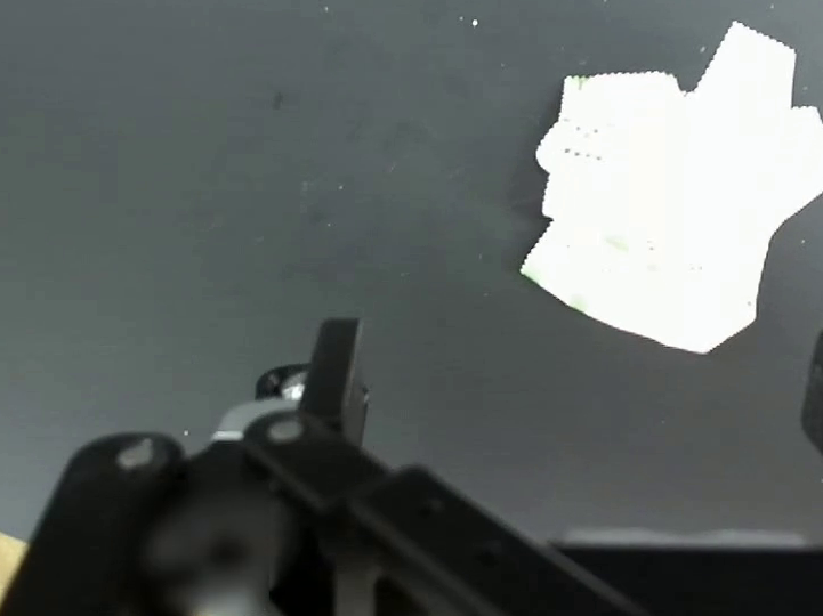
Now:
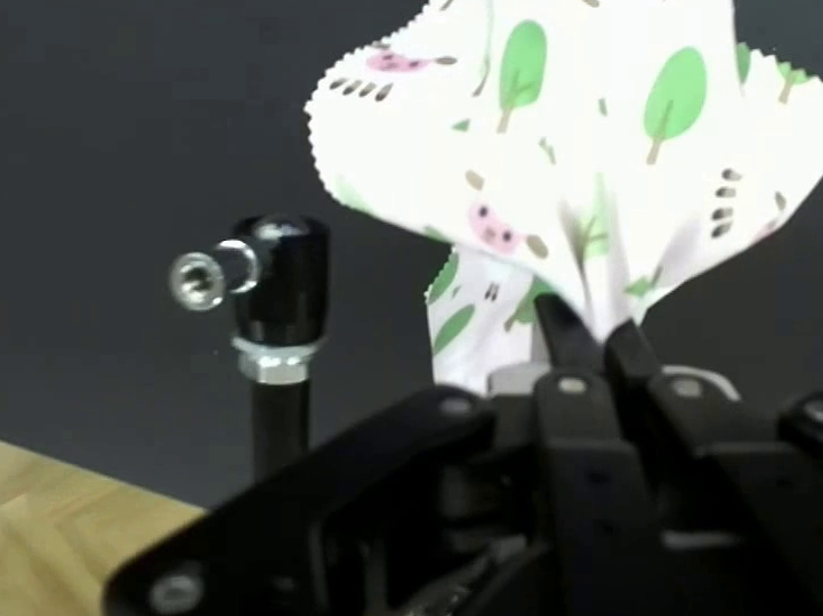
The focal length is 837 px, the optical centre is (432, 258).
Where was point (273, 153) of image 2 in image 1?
[272, 232]
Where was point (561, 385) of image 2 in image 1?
on the gripper
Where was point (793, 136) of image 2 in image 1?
moved
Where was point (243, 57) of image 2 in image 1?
[250, 128]
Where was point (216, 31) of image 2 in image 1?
[223, 97]
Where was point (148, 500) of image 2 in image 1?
hidden
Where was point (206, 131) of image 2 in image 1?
[200, 201]
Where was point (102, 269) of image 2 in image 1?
[67, 335]
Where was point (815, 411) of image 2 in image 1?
on the gripper
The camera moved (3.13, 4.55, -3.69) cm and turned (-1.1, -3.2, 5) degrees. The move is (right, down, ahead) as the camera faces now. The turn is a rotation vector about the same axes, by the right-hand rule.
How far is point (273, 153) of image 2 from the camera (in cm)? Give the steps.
Match in image 1: (272, 232)
Lens distortion: small
Corrected for the turn = (272, 232) rotated by (1.1, 3.2, -5) degrees = (318, 228)
Shift in y = 228 - 153 = 75 px
Pixels from centre = 228 - 258 = -30 px
Depth = (focal length · move down - pixels from centre · move ahead) / shift = (837 · 4.55 - (-30) · (-3.69)) / 75 = (3808.35 - 110.7) / 75 = 3697.65 / 75 = 49.3 cm
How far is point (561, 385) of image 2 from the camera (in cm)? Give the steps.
Match in image 1: it moves with the camera, so can't triangulate
Depth ≈ 12.7 cm
